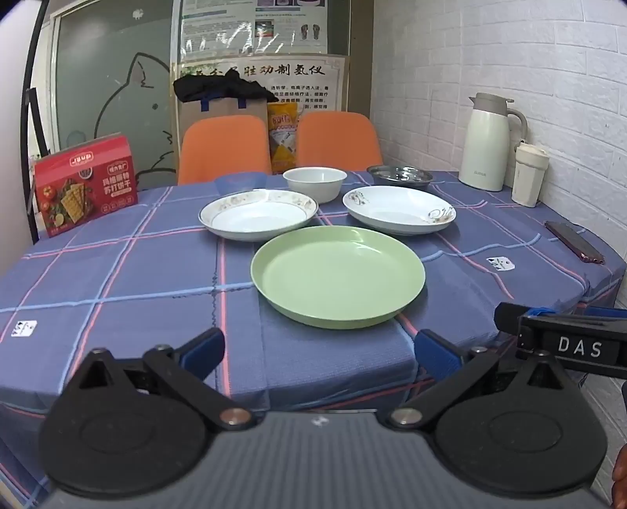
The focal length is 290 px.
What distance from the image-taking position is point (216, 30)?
106.0cm

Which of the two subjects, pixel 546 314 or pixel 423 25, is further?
pixel 423 25

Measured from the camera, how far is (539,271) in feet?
1.057

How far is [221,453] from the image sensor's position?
0.046m

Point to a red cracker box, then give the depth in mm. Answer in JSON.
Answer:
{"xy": [84, 184], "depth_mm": 412}

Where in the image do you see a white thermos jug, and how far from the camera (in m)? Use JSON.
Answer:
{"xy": [488, 143], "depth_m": 0.599}

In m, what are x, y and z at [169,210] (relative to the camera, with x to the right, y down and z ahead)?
(-0.285, -0.091, 0.477)

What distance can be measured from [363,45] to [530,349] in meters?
1.673

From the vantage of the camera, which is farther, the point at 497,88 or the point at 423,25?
the point at 423,25

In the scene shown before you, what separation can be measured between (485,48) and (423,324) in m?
0.880

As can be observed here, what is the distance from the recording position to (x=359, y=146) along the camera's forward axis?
1.127 metres

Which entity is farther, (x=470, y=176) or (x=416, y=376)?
(x=470, y=176)

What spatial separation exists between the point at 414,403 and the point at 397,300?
0.684 feet

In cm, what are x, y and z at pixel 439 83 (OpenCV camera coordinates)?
(42.3, -64.8, 86.7)

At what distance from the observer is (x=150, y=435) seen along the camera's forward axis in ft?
0.148

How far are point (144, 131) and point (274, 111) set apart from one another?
0.739 m

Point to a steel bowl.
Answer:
(400, 175)

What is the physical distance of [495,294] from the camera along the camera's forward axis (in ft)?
0.899

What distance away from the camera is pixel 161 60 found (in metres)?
1.080

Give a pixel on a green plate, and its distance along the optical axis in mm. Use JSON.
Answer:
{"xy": [338, 274], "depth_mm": 312}

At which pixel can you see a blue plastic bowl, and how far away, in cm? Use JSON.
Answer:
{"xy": [240, 182], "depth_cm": 47.5}

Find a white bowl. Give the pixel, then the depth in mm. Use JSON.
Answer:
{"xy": [314, 183], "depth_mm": 458}

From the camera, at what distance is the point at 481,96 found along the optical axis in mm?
567
